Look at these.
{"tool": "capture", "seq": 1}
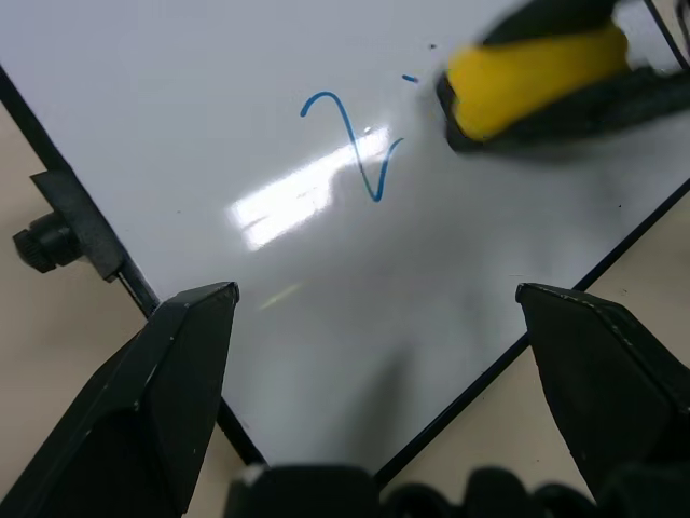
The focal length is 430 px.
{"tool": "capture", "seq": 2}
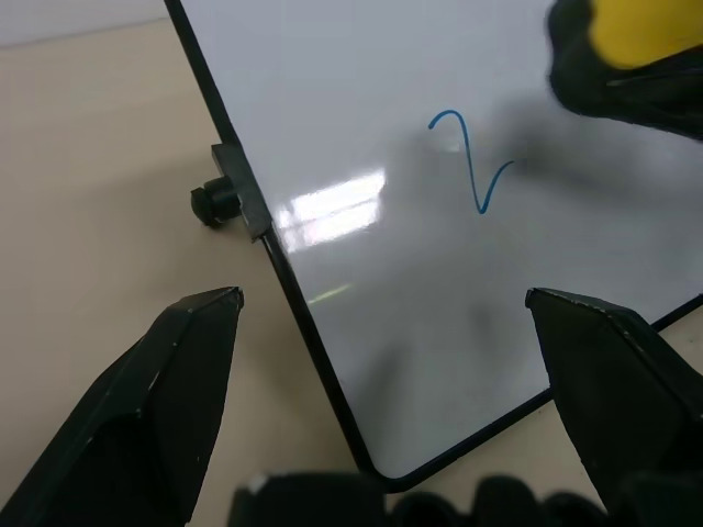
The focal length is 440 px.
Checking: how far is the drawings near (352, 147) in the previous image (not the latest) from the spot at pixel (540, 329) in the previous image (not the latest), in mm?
Looks like 89 millimeters.

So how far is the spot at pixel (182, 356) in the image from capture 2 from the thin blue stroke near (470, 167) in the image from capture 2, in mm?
I'd say 137 millimeters.

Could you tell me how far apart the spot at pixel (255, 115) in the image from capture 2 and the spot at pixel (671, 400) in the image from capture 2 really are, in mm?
roughly 137 millimeters

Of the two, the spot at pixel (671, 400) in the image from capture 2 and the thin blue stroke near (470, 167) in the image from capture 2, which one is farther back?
The farther one is the thin blue stroke near (470, 167) in the image from capture 2.

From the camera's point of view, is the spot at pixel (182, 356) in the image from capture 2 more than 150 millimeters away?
no

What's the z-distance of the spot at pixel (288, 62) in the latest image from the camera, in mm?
Somewhere near 154 millimeters.

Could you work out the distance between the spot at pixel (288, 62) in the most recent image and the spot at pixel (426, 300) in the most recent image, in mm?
Roughly 99 millimeters.

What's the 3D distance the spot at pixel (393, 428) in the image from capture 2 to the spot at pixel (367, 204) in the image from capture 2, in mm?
I'd say 79 millimeters.

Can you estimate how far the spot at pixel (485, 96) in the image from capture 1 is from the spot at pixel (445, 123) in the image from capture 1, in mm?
approx 21 millimeters

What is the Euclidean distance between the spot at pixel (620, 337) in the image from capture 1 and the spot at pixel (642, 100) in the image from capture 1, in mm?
It's about 104 millimeters.

